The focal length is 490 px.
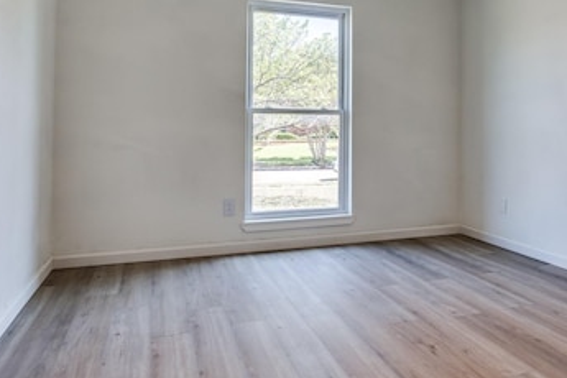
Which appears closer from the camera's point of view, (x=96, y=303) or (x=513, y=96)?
(x=96, y=303)

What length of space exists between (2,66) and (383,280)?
7.99 ft

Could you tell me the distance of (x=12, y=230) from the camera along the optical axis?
2857 millimetres

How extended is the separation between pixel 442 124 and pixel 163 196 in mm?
2531

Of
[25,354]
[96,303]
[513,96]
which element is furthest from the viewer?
[513,96]

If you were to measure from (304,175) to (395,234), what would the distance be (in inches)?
39.3

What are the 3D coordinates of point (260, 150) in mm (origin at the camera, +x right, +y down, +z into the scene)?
(-167, -335, 4120)

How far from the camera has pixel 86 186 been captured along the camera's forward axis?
384 centimetres

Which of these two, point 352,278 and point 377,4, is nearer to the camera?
point 352,278

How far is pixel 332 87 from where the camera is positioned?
4.24m

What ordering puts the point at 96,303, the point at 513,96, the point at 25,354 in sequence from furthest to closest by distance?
the point at 513,96 → the point at 96,303 → the point at 25,354

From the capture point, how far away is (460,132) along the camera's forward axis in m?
4.43

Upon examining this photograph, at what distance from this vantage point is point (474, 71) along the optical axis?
165 inches

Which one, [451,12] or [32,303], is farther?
[451,12]

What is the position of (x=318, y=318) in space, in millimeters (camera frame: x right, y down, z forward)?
(204, 674, 2699)

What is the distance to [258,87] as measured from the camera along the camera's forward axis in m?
4.07

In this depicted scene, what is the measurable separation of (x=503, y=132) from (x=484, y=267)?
119 centimetres

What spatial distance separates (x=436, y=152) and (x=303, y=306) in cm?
227

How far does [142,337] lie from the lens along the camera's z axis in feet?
8.47

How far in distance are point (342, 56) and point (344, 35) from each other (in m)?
0.19

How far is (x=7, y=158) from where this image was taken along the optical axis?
8.91 ft

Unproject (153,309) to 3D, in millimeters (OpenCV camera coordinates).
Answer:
(-680, 642, 2950)

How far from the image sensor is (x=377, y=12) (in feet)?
13.6
